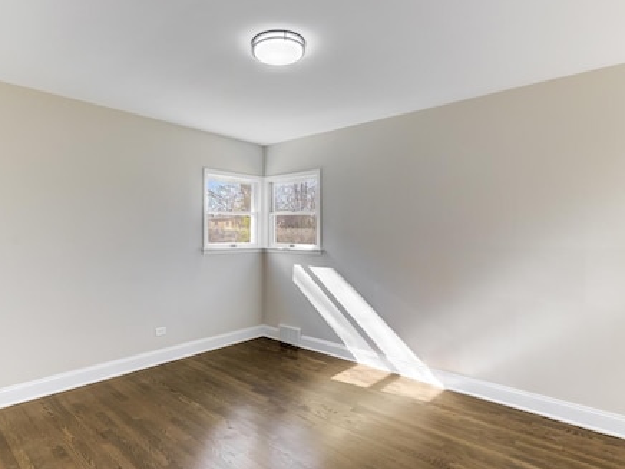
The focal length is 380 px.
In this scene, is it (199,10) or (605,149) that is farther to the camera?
(605,149)

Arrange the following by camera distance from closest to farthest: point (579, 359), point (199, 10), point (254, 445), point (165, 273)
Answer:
point (199, 10) < point (254, 445) < point (579, 359) < point (165, 273)

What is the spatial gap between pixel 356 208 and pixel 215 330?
2203mm

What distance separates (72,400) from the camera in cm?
297

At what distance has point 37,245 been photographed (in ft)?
9.85

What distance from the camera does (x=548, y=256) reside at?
10.2ft

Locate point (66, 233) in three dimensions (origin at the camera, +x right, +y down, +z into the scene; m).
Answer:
(-2.20, -0.01, 3.17)

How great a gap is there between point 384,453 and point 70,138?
3.54m

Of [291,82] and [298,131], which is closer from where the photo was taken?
[291,82]

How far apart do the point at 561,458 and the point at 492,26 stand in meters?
2.66

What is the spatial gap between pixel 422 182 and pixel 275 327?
2612mm

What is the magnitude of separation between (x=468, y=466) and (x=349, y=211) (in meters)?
2.58

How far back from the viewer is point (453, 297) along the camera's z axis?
11.7ft

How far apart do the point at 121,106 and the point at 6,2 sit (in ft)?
5.36

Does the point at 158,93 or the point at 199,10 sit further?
the point at 158,93

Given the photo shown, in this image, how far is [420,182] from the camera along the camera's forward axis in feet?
12.3

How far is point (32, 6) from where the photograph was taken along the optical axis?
1886 millimetres

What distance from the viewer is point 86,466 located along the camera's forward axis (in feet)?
7.06

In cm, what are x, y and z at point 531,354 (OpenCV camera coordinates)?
(171, 96, 317)

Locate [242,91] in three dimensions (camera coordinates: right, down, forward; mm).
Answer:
(-605, -1221, 3156)

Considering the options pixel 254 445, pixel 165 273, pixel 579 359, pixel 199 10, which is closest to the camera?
pixel 199 10

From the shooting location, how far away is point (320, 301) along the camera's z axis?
4.49 meters

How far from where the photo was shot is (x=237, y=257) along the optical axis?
4.76 m
